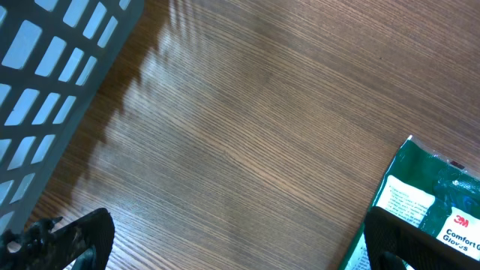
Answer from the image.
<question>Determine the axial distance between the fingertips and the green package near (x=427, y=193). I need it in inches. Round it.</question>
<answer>5 in</answer>
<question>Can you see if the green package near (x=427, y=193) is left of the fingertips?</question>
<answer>no</answer>
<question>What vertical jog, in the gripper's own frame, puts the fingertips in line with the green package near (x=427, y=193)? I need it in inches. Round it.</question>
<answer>down: 4 in</answer>
